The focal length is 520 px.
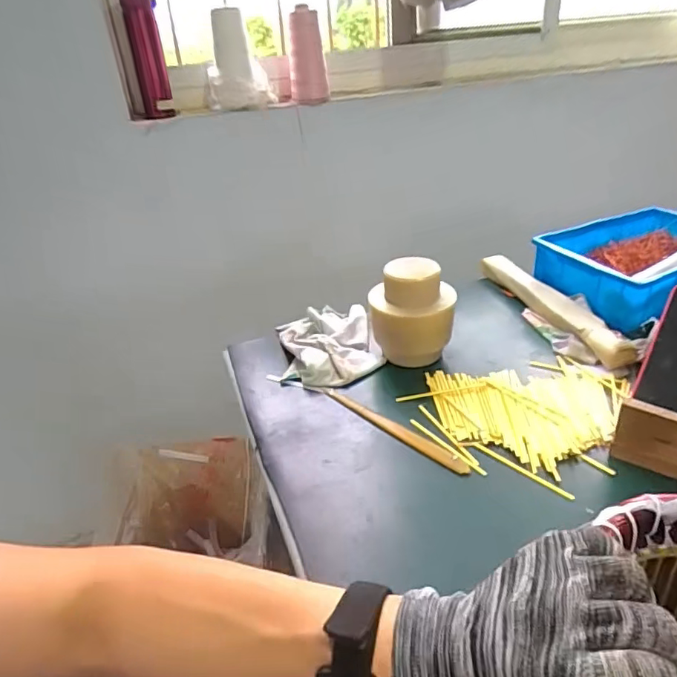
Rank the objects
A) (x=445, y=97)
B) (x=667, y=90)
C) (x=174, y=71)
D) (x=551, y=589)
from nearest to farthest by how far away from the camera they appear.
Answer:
1. (x=551, y=589)
2. (x=174, y=71)
3. (x=445, y=97)
4. (x=667, y=90)

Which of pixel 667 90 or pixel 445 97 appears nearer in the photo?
pixel 445 97

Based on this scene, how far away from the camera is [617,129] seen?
146.5cm

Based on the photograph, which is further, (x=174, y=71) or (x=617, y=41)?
(x=617, y=41)

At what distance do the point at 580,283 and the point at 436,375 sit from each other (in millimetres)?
273

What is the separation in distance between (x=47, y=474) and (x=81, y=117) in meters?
1.160

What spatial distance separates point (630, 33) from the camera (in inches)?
49.37

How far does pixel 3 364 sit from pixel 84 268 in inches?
49.75

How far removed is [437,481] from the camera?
51.2 centimetres

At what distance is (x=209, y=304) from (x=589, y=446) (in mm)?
1337

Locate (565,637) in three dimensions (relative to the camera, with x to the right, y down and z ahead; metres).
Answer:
(0.087, 0.114, 0.200)

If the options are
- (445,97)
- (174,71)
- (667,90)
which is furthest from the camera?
(667,90)

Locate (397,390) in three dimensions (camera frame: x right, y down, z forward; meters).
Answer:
(0.073, 0.064, 0.647)

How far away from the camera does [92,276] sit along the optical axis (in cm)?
182.8

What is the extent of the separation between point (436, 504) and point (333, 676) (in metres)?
0.240

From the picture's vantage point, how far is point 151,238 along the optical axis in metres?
1.760

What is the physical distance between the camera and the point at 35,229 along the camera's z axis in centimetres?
173.1

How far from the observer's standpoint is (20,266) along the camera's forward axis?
5.965ft

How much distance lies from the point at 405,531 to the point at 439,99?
3.536 ft

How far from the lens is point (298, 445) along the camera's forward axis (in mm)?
575

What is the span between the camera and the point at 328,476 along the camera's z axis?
53.0 centimetres

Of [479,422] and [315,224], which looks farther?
[315,224]

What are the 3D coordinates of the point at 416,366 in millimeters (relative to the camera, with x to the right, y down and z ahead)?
(102, 36, 678)
